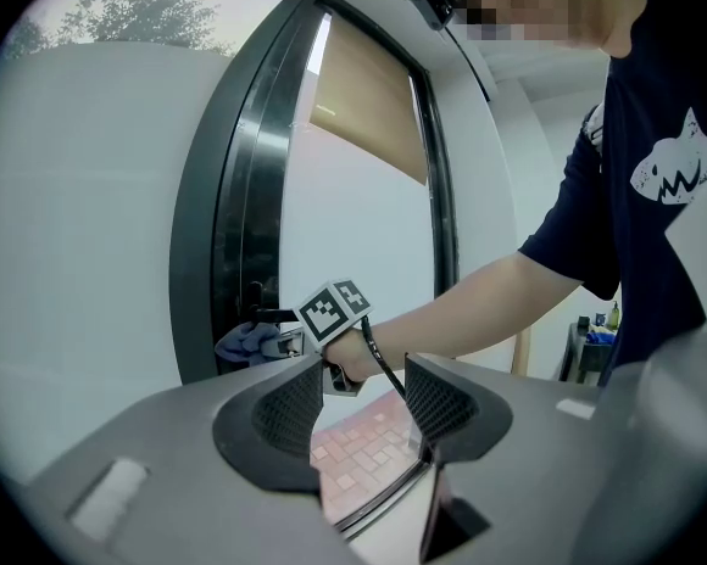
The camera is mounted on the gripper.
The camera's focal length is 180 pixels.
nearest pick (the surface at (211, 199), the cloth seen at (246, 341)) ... The surface at (211, 199)
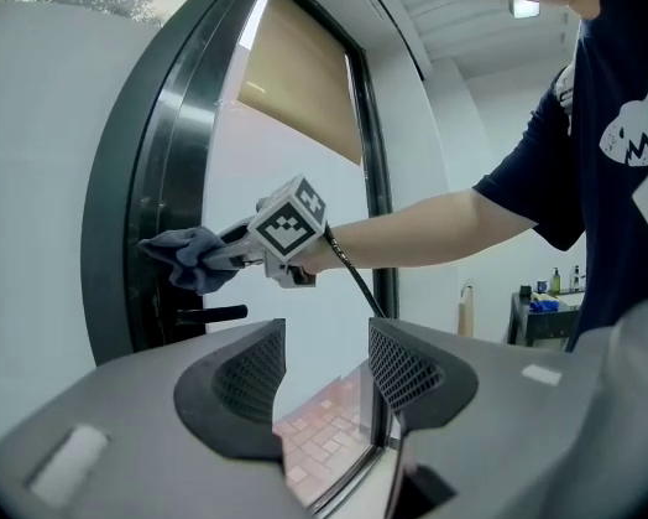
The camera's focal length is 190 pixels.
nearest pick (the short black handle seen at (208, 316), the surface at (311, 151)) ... The short black handle seen at (208, 316)
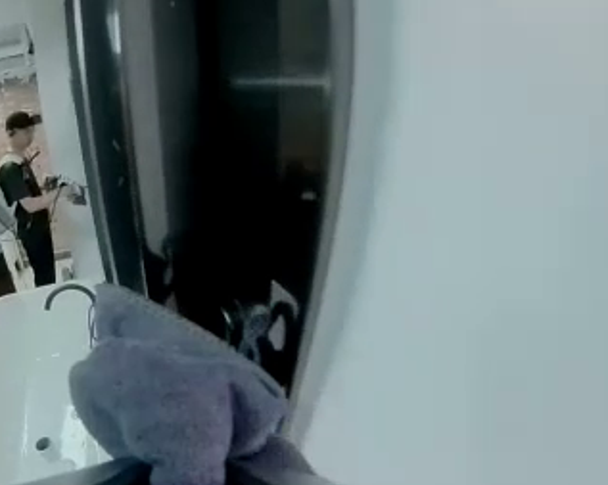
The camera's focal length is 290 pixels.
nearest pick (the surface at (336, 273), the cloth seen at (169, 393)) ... The cloth seen at (169, 393)
